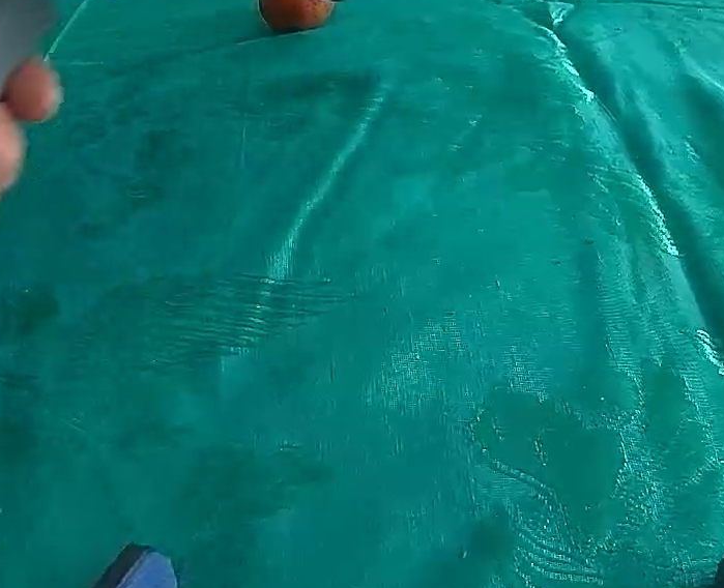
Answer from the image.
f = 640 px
- In this photo, does point (x=418, y=365) lie less than 0.06 metres from the point the shot was taken from? Format: JSON
- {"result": false}
- Where along the depth axis is point (x=386, y=390), counting from the camera, in metres? Format: JSON
- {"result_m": 0.134}
- Could you tell me how far apart point (x=550, y=558) and point (x=663, y=428) really are, in metres? Format: JSON
- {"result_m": 0.038}
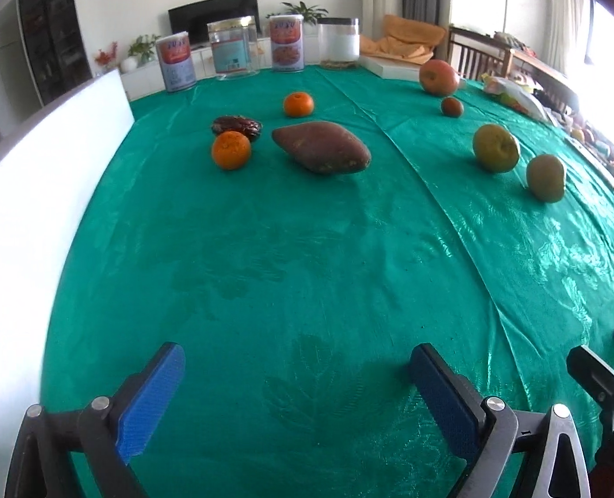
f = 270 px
- In this photo, does point (x=370, y=101) lie less than 0.6 metres from the point the shot was taken from? Format: JSON
- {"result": true}
- Where along the depth axis is point (x=442, y=402), counting from the camera, in metres? Format: JSON
- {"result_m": 0.076}
- Could you tell me how far apart point (x=364, y=102) and point (x=370, y=101) really are, in metres? Format: JSON
- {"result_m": 0.012}
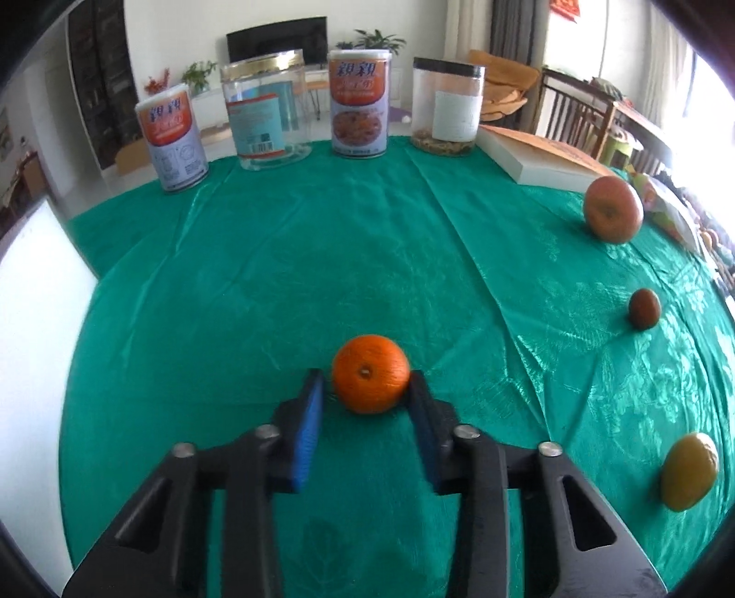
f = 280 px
- In this photo, does point (x=199, y=150) lie less than 0.4 metres from the point the shot was taken from? Format: JSON
- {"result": true}
- Where along the depth axis is point (x=149, y=342), counting from the camera, in metres? Format: JSON
- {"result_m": 0.140}
- Could you tell me how far apart point (x=133, y=211) and point (x=206, y=294) really are, in metres? Format: JSON
- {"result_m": 0.215}
